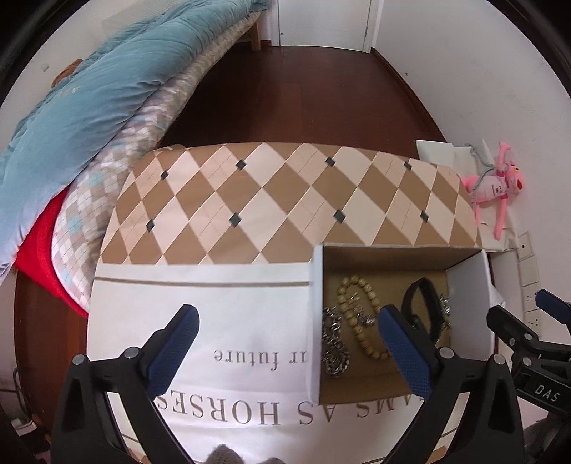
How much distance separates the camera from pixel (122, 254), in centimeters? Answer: 23.4 cm
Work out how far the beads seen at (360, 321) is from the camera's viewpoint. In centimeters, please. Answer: 20.2 cm
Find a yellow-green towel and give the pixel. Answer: This image doesn't seem to have a yellow-green towel in it.
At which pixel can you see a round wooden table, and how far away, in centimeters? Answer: The camera can't see the round wooden table from here.
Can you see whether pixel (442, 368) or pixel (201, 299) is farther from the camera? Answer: pixel (201, 299)
